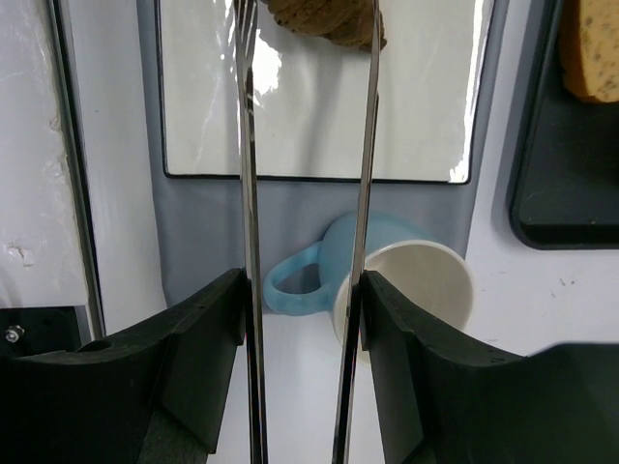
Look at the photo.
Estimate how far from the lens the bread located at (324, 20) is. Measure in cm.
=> roughly 20.9 centimeters
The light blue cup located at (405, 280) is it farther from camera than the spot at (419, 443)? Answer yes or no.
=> yes
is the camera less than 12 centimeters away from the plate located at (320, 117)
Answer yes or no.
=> no
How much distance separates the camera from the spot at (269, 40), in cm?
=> roughly 23.8 centimeters
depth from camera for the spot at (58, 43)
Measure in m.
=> roughly 0.231 meters
